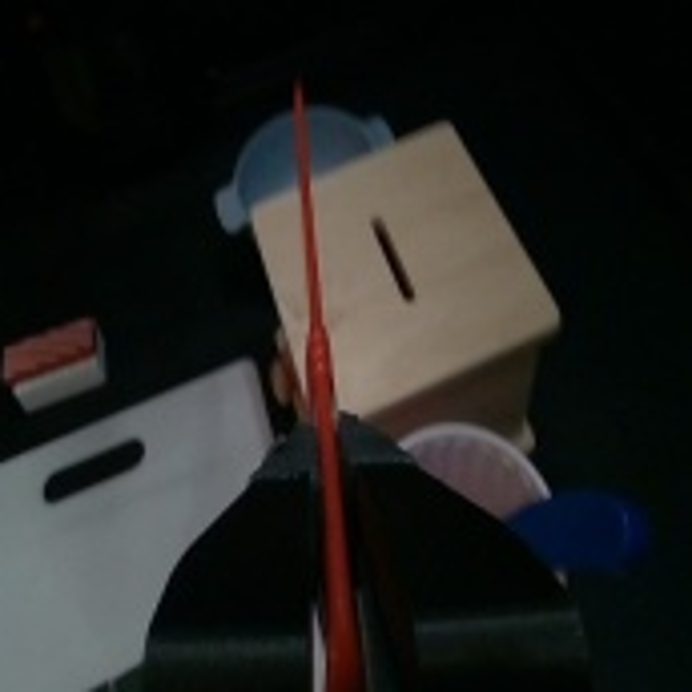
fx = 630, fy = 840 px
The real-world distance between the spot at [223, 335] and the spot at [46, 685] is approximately 9 inches.
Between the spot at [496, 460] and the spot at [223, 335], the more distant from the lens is the spot at [223, 335].
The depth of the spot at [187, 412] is 19 inches.
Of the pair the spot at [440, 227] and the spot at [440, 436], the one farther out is the spot at [440, 227].
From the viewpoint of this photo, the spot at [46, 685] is 14 inches away.
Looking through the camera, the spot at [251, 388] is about 19 inches away.
